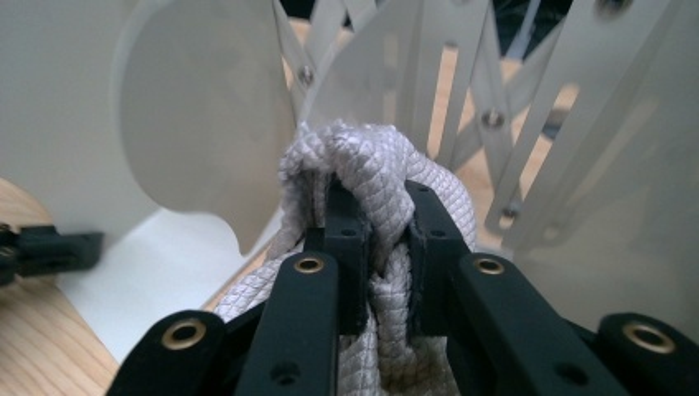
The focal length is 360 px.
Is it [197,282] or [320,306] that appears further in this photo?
[197,282]

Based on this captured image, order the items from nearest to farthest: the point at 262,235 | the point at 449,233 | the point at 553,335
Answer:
the point at 553,335 < the point at 449,233 < the point at 262,235

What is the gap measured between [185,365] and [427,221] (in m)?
0.058

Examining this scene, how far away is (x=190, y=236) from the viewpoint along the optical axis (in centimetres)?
23.8

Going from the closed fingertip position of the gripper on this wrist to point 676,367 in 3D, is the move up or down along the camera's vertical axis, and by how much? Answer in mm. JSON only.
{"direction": "down", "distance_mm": 18}

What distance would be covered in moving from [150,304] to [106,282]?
0.036 metres

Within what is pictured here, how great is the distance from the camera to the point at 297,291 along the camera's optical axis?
0.212ft

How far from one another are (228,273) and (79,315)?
0.286 ft

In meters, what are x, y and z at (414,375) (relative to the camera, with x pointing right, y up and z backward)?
(0.017, -0.046, -0.092)

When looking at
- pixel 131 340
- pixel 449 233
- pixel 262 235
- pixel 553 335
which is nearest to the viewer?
pixel 553 335

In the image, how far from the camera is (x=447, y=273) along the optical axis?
0.079m

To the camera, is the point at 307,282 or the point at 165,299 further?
the point at 165,299

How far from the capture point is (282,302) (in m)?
0.062

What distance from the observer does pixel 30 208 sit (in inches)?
10.31

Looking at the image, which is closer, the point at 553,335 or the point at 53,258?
the point at 553,335

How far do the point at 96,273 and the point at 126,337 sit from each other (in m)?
0.054

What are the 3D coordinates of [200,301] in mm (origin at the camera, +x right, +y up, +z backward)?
(-87, -61, -210)

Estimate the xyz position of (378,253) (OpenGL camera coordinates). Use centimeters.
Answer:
(0.8, -1.4, -9.2)

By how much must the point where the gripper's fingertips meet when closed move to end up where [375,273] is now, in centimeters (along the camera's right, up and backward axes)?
(-0.2, -1.3, 2.0)

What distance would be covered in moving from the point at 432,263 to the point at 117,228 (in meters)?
0.236

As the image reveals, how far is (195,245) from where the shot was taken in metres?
0.234

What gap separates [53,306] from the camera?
21.3 cm

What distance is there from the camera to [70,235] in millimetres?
212

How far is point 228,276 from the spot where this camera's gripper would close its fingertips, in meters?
0.142

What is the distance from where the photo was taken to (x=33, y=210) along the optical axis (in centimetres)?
26.0

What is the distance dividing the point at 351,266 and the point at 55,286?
0.235m

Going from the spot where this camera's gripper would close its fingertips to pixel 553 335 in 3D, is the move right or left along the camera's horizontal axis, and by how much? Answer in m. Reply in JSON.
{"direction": "right", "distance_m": 0.022}
